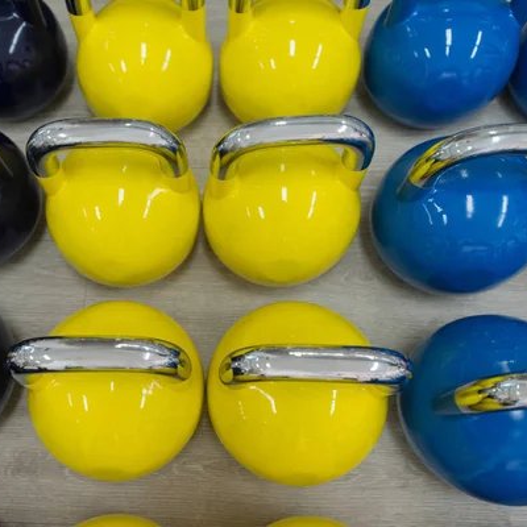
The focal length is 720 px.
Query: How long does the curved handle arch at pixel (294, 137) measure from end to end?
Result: It comes to about 173 millimetres.
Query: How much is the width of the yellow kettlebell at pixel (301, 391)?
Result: The yellow kettlebell at pixel (301, 391): about 206 millimetres.
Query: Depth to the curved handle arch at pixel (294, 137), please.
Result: The camera is 785 millimetres from the curved handle arch at pixel (294, 137).
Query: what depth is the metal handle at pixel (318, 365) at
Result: 712 millimetres from the camera.
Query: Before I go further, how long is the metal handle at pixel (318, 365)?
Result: 189 millimetres end to end.
